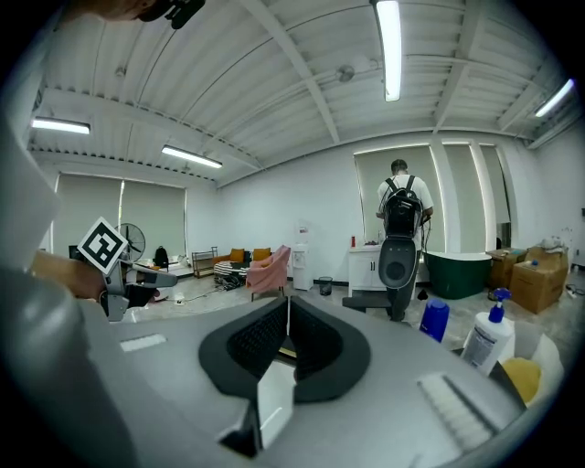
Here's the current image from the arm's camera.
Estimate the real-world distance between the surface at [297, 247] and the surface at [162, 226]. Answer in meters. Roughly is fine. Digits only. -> 3.4
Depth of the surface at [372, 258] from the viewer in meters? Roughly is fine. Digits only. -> 1.7
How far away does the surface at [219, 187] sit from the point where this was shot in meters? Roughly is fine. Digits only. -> 4.0
